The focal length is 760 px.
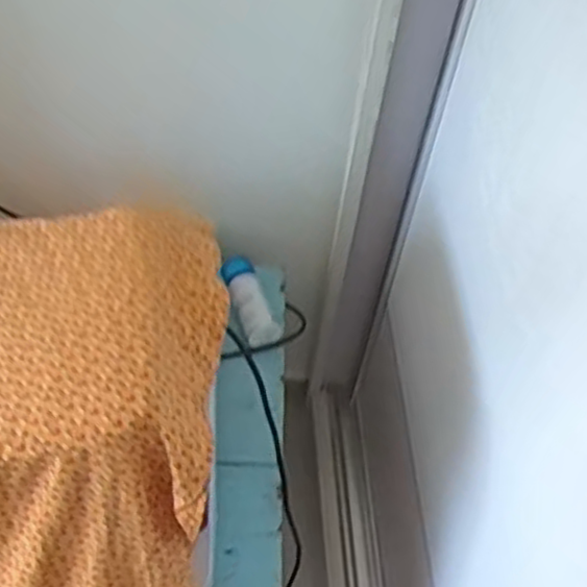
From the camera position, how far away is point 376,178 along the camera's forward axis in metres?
1.01

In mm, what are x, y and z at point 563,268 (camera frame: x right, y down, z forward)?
(205, -18, 594)

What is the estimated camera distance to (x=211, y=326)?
27.76 inches

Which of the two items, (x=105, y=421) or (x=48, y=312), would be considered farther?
(x=48, y=312)

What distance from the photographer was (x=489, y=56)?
74.5 centimetres

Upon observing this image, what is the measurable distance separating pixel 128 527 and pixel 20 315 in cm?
21.4

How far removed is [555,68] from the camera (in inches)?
23.69

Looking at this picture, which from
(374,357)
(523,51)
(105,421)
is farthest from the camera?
(374,357)

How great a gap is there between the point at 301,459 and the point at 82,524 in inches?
34.28

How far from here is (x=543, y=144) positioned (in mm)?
628

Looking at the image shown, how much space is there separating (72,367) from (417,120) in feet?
1.67

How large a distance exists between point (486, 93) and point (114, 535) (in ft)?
1.78

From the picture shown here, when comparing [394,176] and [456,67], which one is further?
[394,176]

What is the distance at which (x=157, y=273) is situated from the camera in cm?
69.3

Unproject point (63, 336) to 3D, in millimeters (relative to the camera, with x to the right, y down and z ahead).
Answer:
(-199, 37, 647)

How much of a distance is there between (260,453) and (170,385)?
312 mm

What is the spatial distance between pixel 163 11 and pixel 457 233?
0.85m

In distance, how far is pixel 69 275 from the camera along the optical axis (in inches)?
27.28

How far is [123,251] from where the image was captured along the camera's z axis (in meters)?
0.71

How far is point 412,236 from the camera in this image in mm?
1021

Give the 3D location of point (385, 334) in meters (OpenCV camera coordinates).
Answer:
(0.140, 0.063, 1.176)

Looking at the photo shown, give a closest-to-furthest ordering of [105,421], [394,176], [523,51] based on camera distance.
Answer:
[105,421] < [523,51] < [394,176]

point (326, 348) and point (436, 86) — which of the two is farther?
point (326, 348)
